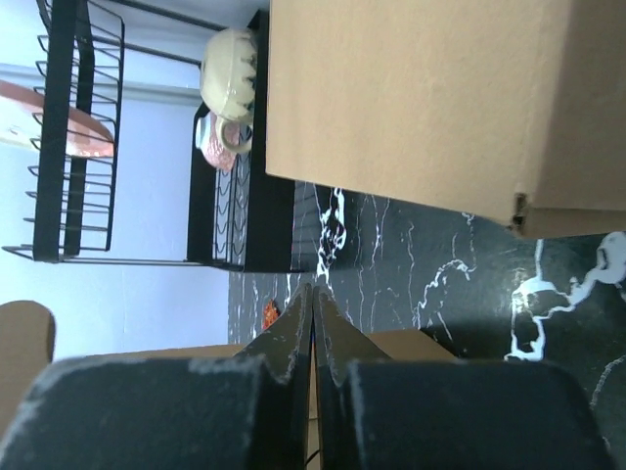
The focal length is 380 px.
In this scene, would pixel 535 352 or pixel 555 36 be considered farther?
pixel 535 352

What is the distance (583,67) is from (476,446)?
101mm

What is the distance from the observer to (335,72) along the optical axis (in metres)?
0.202

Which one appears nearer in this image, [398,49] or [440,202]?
[440,202]

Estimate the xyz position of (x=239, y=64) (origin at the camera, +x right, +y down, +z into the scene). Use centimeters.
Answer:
(-7.9, -17.8, 38.7)

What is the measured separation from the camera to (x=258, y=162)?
1.270 ft

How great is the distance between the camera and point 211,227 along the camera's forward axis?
2.480ft

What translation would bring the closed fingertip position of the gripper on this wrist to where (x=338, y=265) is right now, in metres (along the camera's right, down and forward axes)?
(0.021, 0.004, 0.189)

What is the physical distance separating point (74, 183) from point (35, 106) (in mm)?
172

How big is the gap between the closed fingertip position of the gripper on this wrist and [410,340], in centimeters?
9.5

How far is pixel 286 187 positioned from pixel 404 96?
26.2 centimetres

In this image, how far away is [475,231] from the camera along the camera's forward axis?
19.4 centimetres

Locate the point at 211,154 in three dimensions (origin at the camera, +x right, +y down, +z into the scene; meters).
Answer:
(-0.173, -0.140, 0.628)

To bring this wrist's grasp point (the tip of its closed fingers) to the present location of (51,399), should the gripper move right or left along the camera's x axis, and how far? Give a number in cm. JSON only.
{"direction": "left", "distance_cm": 2.0}

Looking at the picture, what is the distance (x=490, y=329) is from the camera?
186 millimetres

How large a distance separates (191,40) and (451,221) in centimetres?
41.6

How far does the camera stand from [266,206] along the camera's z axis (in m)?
0.391

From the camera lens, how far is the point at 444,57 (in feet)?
0.413

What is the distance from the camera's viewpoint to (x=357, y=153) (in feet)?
0.593

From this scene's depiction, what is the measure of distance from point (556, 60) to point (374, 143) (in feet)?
0.269

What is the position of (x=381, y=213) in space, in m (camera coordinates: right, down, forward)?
(0.047, -0.018, 0.275)

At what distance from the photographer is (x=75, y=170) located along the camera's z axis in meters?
0.467

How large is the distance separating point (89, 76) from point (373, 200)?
1.239 ft

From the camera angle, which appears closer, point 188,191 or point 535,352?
point 535,352

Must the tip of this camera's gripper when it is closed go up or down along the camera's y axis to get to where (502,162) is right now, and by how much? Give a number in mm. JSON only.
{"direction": "up", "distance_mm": 41}

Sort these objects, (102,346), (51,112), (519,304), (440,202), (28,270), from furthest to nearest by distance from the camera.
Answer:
(102,346)
(28,270)
(51,112)
(519,304)
(440,202)

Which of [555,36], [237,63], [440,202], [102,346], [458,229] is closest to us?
[555,36]
